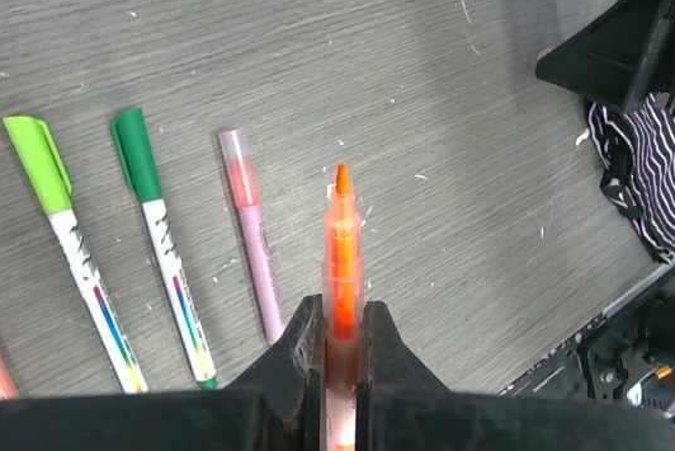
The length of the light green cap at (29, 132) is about four centimetres.
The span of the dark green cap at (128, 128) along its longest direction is four centimetres.
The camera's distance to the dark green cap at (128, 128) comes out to twenty-two centimetres.
